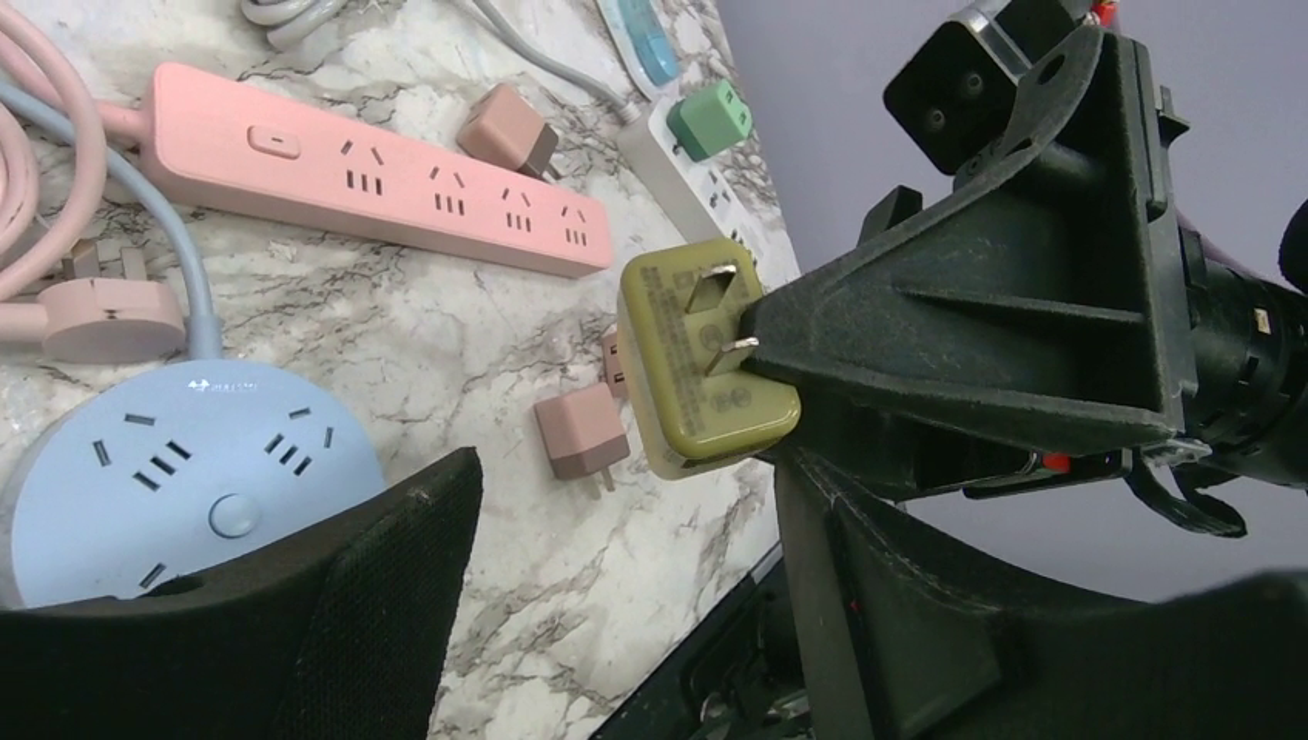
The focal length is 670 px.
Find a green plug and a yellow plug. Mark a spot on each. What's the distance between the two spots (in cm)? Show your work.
Green plug: pixel (710, 119), depth ≈ 46.3 cm
Yellow plug: pixel (714, 412), depth ≈ 12.1 cm
Difference across the image ≈ 18.8 cm
Depth difference = 46.3 - 12.1 = 34.2 cm
Distance = √(difference across the image² + depth difference²) = √(18.8² + 34.2²) = 39.0 cm
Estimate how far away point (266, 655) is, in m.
0.066
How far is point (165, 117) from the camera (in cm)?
23.0
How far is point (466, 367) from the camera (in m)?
0.339
